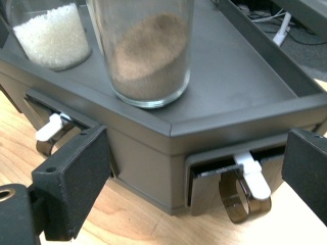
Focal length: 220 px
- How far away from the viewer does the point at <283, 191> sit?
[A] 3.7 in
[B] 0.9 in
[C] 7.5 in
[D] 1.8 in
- [C]
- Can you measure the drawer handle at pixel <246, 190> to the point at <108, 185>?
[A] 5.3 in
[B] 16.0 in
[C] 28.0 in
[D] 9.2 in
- [A]
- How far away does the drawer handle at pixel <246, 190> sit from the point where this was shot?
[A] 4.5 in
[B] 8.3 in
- [A]
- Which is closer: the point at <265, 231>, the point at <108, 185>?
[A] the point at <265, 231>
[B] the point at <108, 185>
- [A]
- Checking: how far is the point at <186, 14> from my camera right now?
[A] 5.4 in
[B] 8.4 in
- [A]
